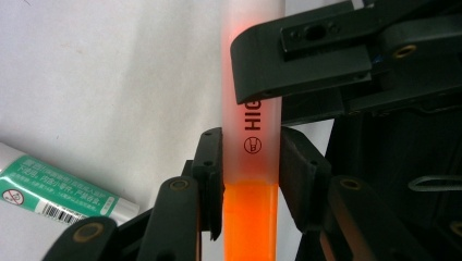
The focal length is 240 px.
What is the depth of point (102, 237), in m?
0.051
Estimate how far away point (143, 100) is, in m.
0.153
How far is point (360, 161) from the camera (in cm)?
20.3
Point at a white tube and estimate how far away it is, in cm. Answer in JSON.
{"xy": [53, 190], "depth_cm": 12.5}
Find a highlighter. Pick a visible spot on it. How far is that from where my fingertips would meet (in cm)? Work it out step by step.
Where the fingertips would meet: at (252, 144), depth ~ 11.2 cm
Highlighter: at (251, 163), depth ~ 8.2 cm
Forward = object depth - fingertip depth = 8.2 - 11.2 = -3.0 cm
Right of the fingertips ~ -0.3 cm
Down from the fingertips ~ 0.5 cm
Straight-line distance = sqrt(forward**2 + right**2 + down**2) = sqrt((-3.0)**2 + (-0.3)**2 + 0.5**2) = 3.1 cm
